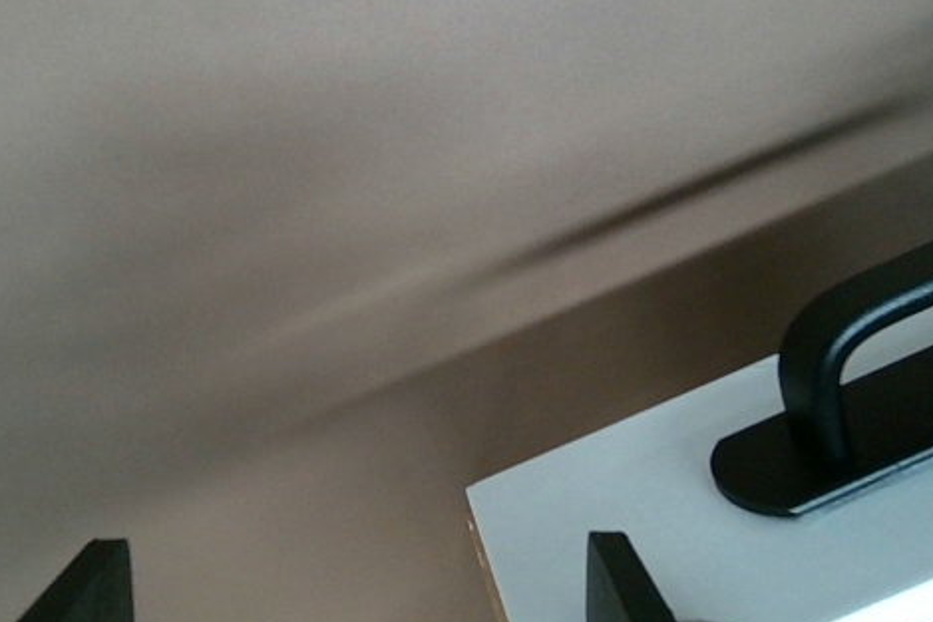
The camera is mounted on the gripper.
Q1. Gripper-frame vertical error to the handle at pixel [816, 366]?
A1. 37 mm up

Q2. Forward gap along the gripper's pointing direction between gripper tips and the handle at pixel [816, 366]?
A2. 10 mm

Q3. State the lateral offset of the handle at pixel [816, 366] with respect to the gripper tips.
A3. 101 mm right

